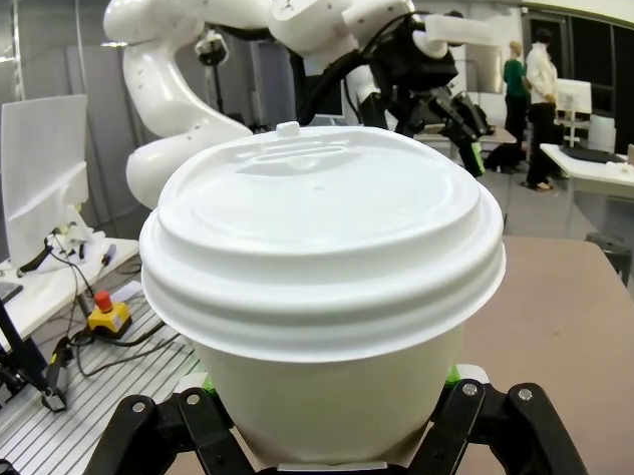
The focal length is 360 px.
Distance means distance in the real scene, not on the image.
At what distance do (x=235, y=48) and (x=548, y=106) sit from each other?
403.4 cm

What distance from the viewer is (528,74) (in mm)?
3117

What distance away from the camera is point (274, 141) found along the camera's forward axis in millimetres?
105

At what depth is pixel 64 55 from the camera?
2739 mm

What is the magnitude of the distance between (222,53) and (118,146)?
7.484ft

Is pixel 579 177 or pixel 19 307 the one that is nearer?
pixel 19 307

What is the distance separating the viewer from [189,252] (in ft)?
0.216

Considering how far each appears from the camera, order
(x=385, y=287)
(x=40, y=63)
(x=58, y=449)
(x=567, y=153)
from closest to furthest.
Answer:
1. (x=385, y=287)
2. (x=58, y=449)
3. (x=567, y=153)
4. (x=40, y=63)

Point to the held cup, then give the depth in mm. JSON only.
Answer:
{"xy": [322, 279], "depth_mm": 60}

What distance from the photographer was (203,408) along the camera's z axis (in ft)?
0.308

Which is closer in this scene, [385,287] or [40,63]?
[385,287]

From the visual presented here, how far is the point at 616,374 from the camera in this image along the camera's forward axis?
0.318 meters

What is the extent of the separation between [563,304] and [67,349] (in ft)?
3.195

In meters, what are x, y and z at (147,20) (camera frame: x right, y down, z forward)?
(-0.306, -0.397, 0.532)

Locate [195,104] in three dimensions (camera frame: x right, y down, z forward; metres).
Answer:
(-0.222, -0.244, 0.614)

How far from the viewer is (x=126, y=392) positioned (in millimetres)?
581

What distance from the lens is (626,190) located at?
1.030m

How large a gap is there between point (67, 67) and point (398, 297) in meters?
4.138
